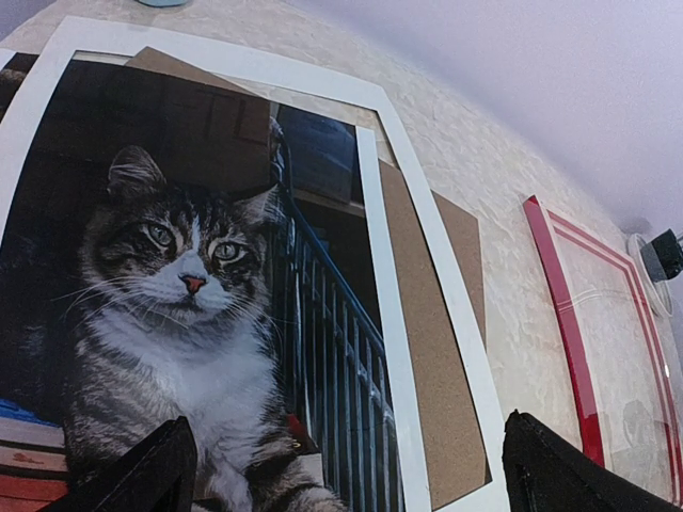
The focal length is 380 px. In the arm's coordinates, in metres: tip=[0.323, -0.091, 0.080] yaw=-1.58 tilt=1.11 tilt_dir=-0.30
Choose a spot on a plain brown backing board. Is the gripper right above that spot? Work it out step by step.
Plain brown backing board: pixel (454, 447)
Going straight down, the gripper lands at: (267, 453)
Error right in the picture ≈ 0.110 m
Error up in the picture ≈ 0.003 m
Picture right, in the arm's axes = (cos(yaw), sin(yaw)) = (cos(-1.58), sin(-1.58)) = (-0.009, -1.000)
Picture up, in the arm's axes = (-sin(yaw), cos(yaw)) = (1.000, -0.009)
Move = error right · picture right + error up · picture up = 0.110 · (-0.009, -1.000) + 0.003 · (1.000, -0.009) = (0.002, -0.110) m
New position = tip + move = (0.323, -0.091) + (0.002, -0.110) = (0.325, -0.201) m
Distance to move = √(0.002² + (-0.110)²) = 0.110 m
Lined up (within 0.02 m)? 0.110 ≥ 0.02, so no
